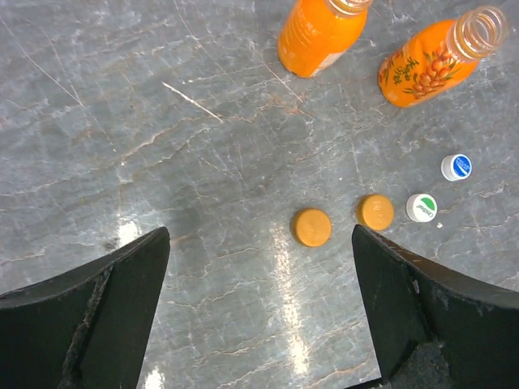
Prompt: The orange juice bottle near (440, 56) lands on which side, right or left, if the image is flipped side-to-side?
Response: Left.

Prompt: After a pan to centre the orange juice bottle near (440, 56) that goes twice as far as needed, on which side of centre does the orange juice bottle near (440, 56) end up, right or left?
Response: Left.

